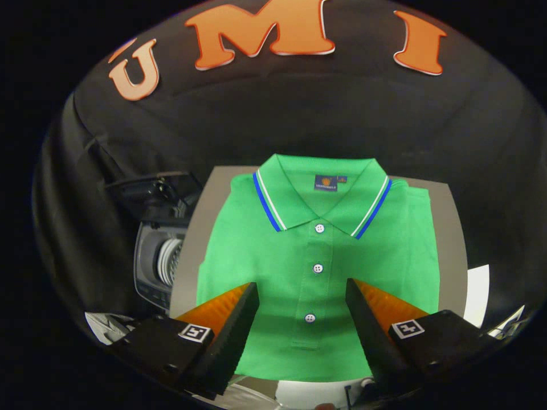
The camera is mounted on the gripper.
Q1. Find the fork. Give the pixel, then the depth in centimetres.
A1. The camera can't see the fork from here.

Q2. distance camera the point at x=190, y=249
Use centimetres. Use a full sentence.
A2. In this image, the depth of the point at x=190, y=249 is roughly 24.2cm.

